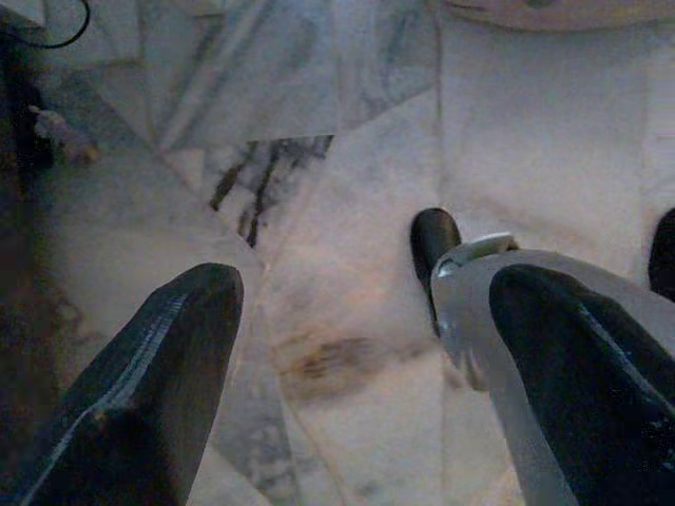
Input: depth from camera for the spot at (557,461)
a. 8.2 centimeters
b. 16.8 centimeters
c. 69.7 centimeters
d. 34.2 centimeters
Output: a. 8.2 centimeters
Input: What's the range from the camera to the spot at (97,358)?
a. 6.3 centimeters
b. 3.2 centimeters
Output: a. 6.3 centimeters
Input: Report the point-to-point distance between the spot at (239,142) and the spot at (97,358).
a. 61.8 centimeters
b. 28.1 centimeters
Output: a. 61.8 centimeters
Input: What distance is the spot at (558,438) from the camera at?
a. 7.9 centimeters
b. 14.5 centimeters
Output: a. 7.9 centimeters
